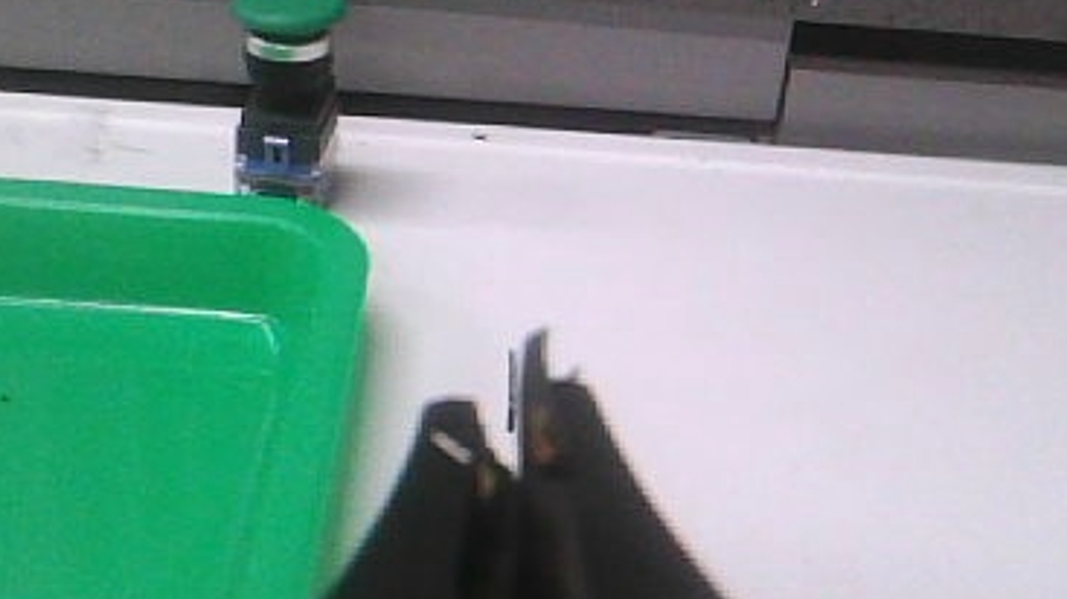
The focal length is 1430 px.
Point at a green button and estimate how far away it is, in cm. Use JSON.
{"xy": [286, 71], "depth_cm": 46.3}
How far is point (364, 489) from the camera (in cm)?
36.9
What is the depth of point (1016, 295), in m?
0.477
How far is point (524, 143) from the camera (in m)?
0.549
